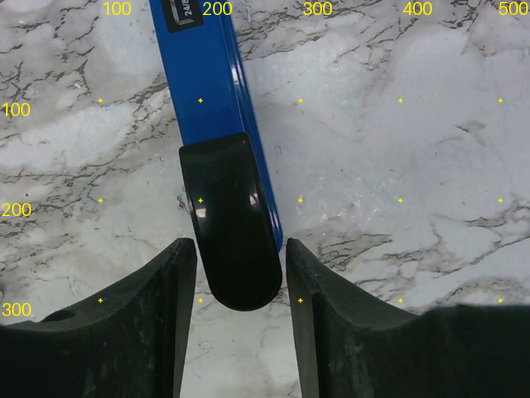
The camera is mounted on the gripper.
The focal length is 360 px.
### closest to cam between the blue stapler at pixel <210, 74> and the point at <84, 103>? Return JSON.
{"answer": "blue stapler at pixel <210, 74>"}

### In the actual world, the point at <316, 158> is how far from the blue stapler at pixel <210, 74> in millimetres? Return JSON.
{"answer_mm": 73}

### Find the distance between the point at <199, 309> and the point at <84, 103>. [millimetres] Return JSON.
{"answer_mm": 121}

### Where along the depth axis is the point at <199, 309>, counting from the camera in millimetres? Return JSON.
{"answer_mm": 197}

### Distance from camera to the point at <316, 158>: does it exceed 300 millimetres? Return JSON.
{"answer": false}

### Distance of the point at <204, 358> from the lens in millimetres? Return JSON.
{"answer_mm": 205}

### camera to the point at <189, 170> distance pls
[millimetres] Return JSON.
{"answer_mm": 124}

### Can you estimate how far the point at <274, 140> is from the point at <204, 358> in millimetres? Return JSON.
{"answer_mm": 129}

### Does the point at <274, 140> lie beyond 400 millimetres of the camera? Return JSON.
{"answer": false}

